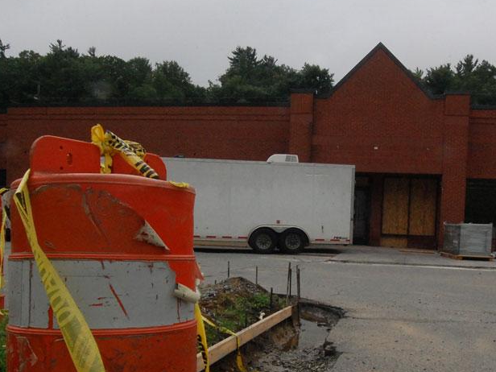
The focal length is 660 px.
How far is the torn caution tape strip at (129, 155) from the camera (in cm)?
319.3
